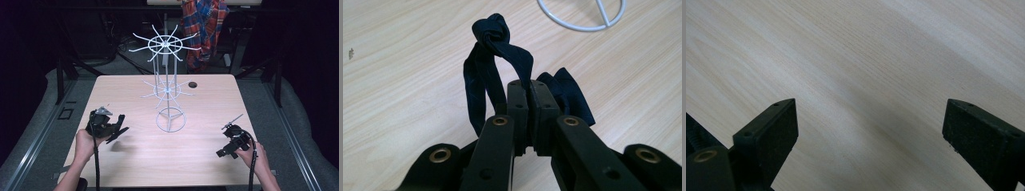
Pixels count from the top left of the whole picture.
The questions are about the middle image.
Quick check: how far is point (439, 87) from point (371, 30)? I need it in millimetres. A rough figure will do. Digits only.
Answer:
125
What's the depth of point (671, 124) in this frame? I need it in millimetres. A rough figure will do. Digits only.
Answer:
213
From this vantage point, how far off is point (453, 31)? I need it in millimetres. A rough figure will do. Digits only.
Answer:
237
